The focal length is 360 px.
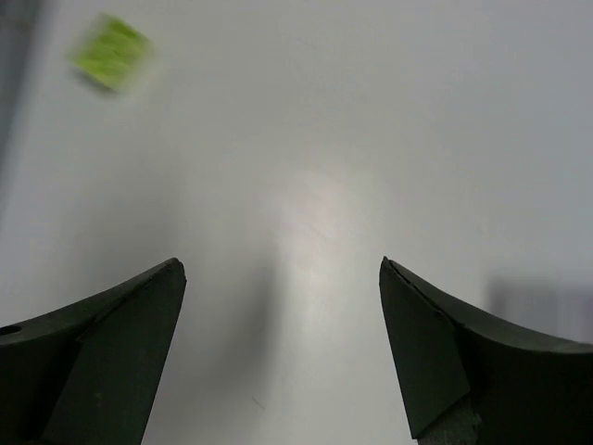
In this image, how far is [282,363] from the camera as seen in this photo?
10.75 inches

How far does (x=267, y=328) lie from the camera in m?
0.27

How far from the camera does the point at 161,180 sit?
10.81 inches

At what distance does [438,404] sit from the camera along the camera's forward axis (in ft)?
0.29

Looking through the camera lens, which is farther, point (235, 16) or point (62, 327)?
point (235, 16)

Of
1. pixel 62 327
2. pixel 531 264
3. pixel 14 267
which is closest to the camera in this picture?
pixel 62 327

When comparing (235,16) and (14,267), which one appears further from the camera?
(235,16)

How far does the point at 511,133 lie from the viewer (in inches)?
12.49

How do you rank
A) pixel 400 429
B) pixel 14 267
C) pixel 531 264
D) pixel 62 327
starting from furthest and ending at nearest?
pixel 531 264
pixel 400 429
pixel 14 267
pixel 62 327

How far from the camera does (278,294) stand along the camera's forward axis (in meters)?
0.28

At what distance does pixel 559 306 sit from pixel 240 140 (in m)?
0.30

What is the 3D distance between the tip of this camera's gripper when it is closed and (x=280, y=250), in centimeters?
13.2

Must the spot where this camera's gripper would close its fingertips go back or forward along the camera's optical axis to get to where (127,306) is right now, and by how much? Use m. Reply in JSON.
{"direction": "back", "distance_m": 0.050}

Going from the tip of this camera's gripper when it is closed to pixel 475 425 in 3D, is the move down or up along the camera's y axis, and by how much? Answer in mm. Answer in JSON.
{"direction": "down", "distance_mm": 23}

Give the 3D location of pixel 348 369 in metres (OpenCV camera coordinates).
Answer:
(0.040, 0.109, 0.279)

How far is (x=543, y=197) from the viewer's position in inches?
12.41

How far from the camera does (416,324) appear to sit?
0.347ft

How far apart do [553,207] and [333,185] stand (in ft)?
0.65

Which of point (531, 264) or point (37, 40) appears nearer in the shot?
point (37, 40)

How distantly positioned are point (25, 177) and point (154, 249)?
107 mm

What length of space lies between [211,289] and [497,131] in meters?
0.28

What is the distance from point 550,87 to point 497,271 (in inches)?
6.98

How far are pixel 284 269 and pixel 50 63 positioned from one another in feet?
0.78

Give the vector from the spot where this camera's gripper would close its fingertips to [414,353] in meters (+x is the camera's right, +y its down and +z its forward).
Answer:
(0.041, 0.021, -0.042)

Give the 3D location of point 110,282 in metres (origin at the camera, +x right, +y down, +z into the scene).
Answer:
(-0.136, 0.040, 0.263)

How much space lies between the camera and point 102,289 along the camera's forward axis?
0.859 feet

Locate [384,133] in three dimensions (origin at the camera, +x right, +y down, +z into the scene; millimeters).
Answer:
(73, -78, 302)
